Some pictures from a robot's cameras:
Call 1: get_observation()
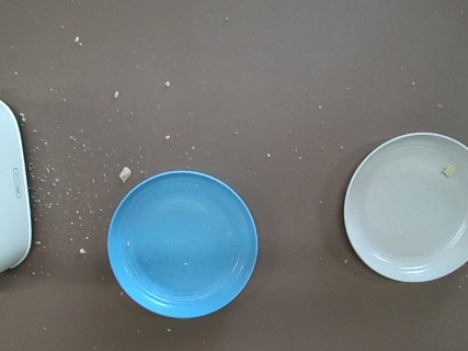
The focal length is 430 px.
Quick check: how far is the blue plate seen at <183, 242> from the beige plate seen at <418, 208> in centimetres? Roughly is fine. My estimate is 32 centimeters.
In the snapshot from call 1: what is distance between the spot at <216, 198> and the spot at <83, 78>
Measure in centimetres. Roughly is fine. 23 centimeters
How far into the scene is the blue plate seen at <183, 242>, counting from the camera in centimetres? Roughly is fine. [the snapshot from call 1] Close to 57 centimeters.
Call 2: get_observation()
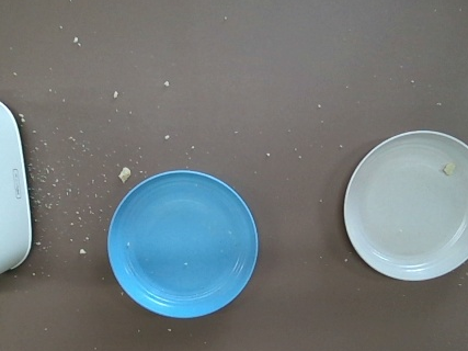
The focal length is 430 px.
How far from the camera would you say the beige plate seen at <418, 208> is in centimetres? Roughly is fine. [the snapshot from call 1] It's about 59 centimeters away.
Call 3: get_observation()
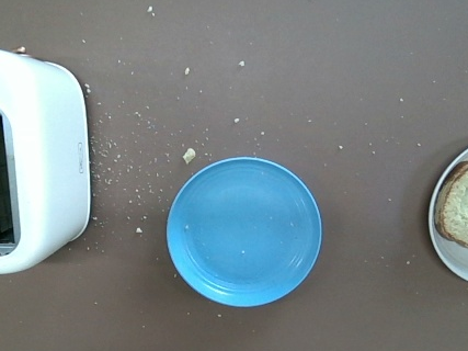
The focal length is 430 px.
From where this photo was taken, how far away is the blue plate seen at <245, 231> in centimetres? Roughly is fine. It's roughly 56 centimeters from the lens.
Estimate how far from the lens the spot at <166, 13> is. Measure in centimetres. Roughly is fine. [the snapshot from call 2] Depth: 56 centimeters.
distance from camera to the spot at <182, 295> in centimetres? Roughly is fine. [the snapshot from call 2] It's 57 centimeters away.
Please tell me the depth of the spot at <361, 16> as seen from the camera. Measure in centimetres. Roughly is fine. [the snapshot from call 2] Depth: 58 centimeters.
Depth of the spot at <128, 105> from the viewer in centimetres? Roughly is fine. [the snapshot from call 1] Estimated at 56 centimeters.
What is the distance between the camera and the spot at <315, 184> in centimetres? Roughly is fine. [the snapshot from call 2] The camera is 59 centimeters from the spot at <315, 184>.
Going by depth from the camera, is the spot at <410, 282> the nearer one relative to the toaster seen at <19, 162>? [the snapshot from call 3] no
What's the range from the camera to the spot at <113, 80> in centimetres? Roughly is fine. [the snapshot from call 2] I'd say 56 centimeters.
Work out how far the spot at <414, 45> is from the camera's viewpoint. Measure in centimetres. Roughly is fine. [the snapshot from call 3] The spot at <414, 45> sits about 55 centimeters away.
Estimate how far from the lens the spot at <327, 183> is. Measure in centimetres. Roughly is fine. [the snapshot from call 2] 59 centimeters.
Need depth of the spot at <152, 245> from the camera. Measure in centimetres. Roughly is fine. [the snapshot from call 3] The depth is 57 centimeters.
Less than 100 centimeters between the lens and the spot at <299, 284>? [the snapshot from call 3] yes
